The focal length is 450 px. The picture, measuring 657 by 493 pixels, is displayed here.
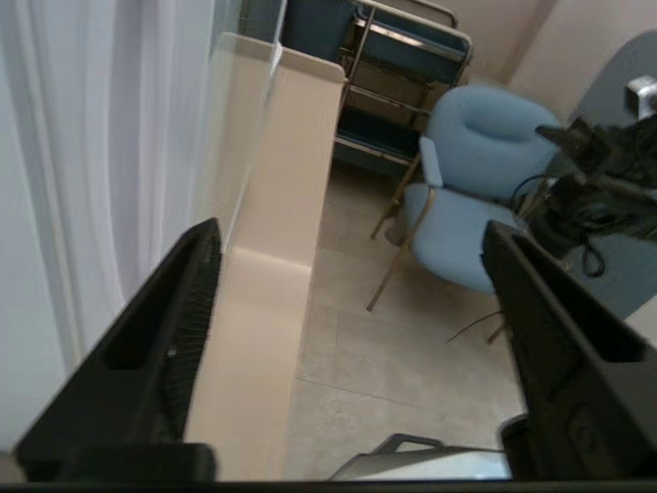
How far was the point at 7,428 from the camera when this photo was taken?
0.299 m

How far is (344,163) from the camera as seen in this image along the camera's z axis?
98.70 inches

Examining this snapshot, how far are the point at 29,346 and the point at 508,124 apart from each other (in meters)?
1.783

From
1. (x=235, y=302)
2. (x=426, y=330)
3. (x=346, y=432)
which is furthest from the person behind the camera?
(x=426, y=330)

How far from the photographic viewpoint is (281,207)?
0.586 m

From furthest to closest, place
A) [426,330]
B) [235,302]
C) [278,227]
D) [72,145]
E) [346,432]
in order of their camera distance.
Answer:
[426,330] → [346,432] → [278,227] → [235,302] → [72,145]

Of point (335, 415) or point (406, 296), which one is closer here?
point (335, 415)

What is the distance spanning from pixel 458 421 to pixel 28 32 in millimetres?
1670

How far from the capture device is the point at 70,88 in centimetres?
16.4

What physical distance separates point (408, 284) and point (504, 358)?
495 mm

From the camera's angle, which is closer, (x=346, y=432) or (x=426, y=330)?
(x=346, y=432)

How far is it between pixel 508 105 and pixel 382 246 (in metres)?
0.795

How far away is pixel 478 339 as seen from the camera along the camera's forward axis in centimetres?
189.4

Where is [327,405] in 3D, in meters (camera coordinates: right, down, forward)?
(-0.004, 0.508, 1.427)

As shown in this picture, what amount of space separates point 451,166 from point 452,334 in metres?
0.685

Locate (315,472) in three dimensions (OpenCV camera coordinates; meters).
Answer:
(-0.038, 0.633, 1.246)

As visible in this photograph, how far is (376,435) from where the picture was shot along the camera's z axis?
1.411 meters

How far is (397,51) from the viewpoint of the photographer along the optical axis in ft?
6.090

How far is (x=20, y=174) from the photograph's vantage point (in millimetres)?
169

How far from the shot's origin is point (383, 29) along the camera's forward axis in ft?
5.889

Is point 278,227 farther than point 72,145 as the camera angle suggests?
Yes

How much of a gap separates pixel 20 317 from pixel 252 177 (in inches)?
16.46

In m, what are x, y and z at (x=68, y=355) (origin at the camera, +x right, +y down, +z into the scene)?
(-0.149, 0.062, 0.249)
